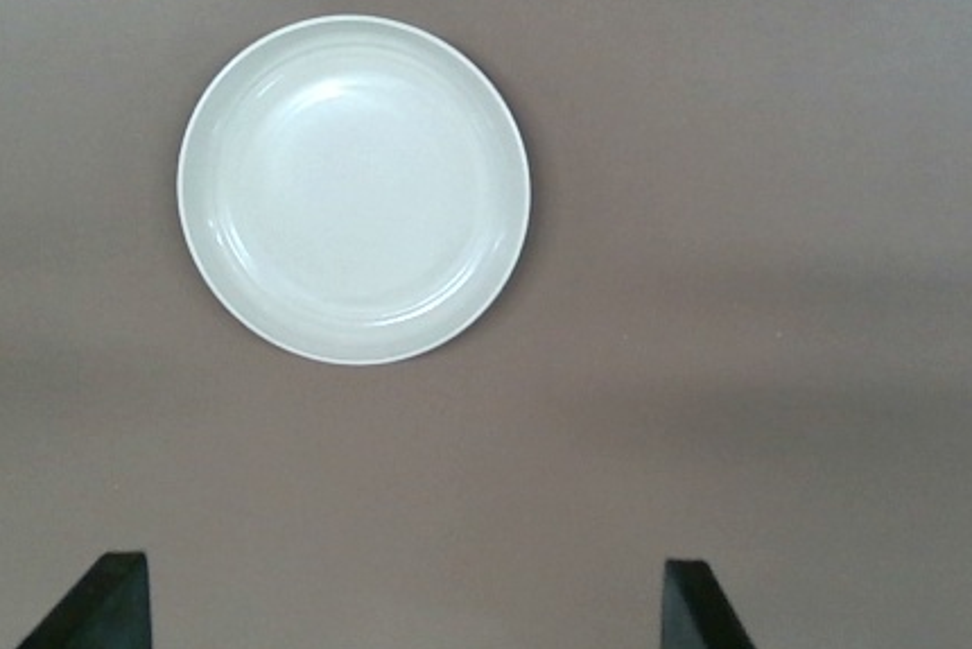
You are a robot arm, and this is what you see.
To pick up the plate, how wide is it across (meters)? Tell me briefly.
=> 0.20 m or so.
